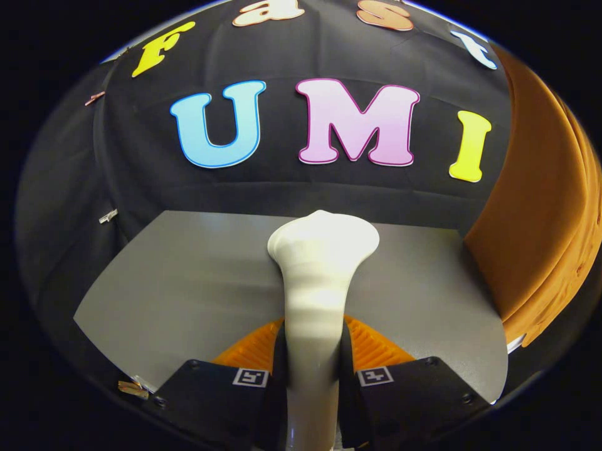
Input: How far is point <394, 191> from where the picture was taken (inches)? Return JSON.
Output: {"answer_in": 24.4}
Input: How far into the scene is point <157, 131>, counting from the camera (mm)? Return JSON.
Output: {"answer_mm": 521}
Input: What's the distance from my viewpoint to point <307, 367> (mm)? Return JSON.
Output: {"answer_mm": 91}
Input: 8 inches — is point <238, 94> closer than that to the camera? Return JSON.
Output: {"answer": false}
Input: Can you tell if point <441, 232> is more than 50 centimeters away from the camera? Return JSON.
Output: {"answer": false}
